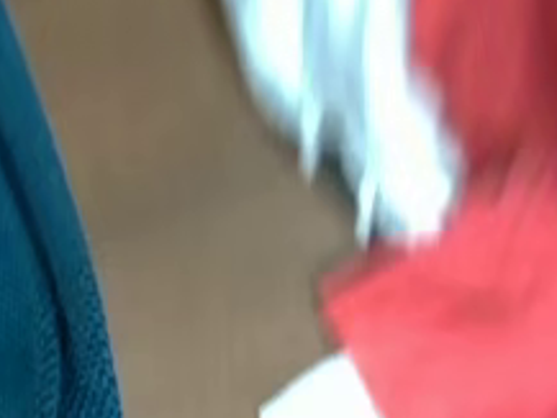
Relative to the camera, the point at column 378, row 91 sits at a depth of 28.1 centimetres.
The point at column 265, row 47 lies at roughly 28.8 centimetres from the camera.
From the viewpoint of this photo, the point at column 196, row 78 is 29.8 centimetres away.
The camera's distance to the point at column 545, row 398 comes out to 31.7 centimetres.
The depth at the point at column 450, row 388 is 32.5 centimetres.
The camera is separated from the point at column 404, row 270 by 31.3 centimetres.
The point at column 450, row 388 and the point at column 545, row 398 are 3.0 centimetres apart.
